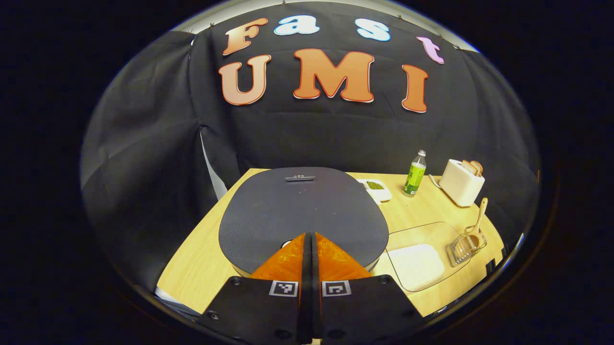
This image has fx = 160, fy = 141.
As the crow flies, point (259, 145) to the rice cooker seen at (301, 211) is 678 mm.
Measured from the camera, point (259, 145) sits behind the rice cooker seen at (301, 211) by 589 mm.
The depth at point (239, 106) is 676 mm.
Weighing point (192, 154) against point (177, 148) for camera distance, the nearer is point (177, 148).
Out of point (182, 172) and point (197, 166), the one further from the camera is point (197, 166).
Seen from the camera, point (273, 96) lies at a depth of 630 mm.
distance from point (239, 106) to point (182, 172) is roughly 529 mm
